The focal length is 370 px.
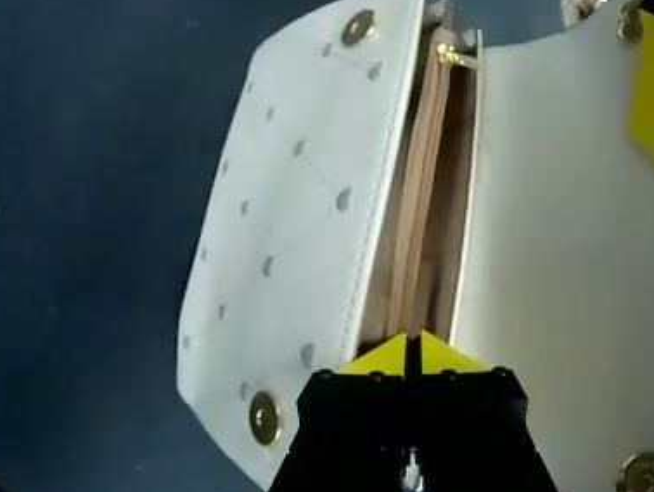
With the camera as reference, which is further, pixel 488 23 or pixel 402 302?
pixel 488 23

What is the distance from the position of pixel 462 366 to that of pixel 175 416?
191mm

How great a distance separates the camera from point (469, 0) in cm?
30.3

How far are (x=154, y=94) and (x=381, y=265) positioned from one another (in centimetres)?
16.7

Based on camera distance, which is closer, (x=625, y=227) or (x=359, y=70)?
(x=625, y=227)

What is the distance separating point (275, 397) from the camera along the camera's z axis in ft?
0.393

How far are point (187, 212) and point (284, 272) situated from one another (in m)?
0.102

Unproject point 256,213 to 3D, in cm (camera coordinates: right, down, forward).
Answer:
(-3.0, -1.3, 15.5)

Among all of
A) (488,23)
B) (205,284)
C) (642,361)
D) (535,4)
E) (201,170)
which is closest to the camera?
(642,361)

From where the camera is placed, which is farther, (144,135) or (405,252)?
(144,135)

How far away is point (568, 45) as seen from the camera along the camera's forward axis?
0.099 meters

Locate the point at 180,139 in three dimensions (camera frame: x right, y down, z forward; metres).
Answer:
(-0.088, -0.057, 0.196)

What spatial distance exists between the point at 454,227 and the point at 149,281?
166 millimetres

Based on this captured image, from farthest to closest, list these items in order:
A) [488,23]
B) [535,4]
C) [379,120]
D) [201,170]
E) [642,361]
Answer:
[535,4]
[488,23]
[201,170]
[379,120]
[642,361]

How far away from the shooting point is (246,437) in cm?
13.4

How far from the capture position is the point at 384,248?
0.363 feet

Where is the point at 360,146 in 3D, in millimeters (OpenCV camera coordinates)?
(10, -32, 116)

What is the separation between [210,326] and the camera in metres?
0.168

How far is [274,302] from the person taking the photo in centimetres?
13.0

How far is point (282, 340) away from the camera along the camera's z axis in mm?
121

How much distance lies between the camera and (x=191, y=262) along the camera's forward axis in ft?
0.672

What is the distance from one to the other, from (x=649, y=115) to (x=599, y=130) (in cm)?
2.5

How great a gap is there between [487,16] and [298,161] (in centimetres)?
33.5
